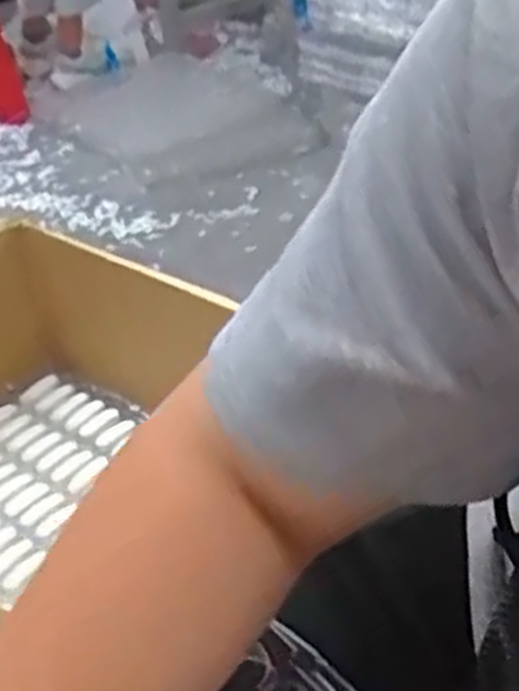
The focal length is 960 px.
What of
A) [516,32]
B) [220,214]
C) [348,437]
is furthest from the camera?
[220,214]

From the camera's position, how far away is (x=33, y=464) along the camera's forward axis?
1.25 metres

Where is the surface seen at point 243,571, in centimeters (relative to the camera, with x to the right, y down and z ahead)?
(-0.7, 9.2, 38.4)

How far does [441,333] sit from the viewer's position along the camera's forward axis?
293 millimetres

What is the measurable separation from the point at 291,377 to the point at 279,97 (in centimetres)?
247.5

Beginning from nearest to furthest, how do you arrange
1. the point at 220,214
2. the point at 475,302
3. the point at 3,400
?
the point at 475,302
the point at 3,400
the point at 220,214

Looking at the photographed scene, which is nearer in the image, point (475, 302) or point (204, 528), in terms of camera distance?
point (475, 302)

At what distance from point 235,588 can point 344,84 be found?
194.5 cm

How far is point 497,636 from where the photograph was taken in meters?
0.38

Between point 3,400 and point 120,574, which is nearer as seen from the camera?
point 120,574

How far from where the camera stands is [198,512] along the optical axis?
1.244ft

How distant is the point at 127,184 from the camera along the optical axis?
2.28 metres

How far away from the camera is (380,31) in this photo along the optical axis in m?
2.14

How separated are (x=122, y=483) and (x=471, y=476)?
13.9 centimetres

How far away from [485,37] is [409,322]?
82mm

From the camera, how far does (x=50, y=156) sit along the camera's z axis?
2406mm

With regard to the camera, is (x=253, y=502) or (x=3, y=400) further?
(x=3, y=400)

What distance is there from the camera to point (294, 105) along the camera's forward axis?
106.08 inches

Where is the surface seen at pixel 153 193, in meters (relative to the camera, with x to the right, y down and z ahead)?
(-0.239, -0.339, 2.245)

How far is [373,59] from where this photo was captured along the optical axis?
2165mm

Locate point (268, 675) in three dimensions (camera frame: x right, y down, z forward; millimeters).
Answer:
(4, 154, 437)

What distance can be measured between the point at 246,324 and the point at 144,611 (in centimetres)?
12.0

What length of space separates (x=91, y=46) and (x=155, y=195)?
0.78 m
